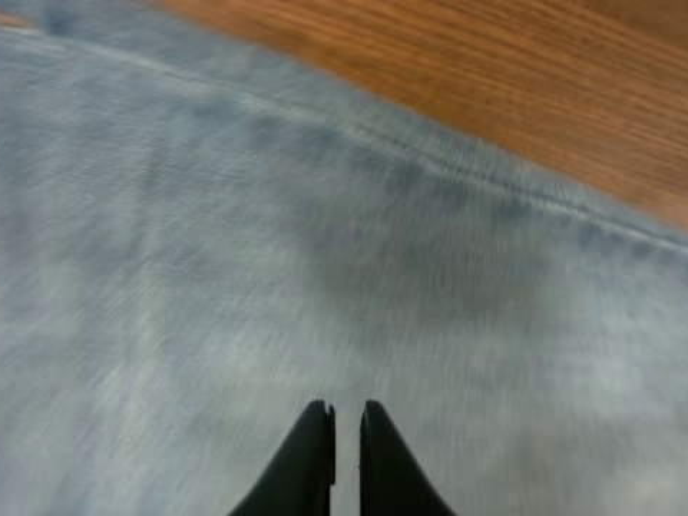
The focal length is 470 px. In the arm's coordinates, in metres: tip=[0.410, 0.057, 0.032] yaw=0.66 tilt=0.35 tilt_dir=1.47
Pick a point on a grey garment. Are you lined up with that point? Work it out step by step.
Grey garment: at (207, 244)
Where the gripper would land: (308, 343)
Offset right in the picture ≈ -0.027 m
Offset up in the picture ≈ 0.031 m
Picture right, in the arm's axes = (cos(yaw), sin(yaw)) = (cos(0.66), sin(0.66)) = (0.790, 0.613)
Picture up, in the arm's axes = (-sin(yaw), cos(yaw)) = (-0.613, 0.790)
Move = offset right × picture right + offset up × picture up = -0.027 × (0.790, 0.613) + 0.031 × (-0.613, 0.790) = (-0.040, 0.008) m
Goal = tip + move = (0.410, 0.057) + (-0.040, 0.008) = (0.370, 0.065) m
Distance to move = √((-0.040)² + 0.008²) = 0.041 m
Lined up (within 0.02 m)? 0.041 ≥ 0.02, so no
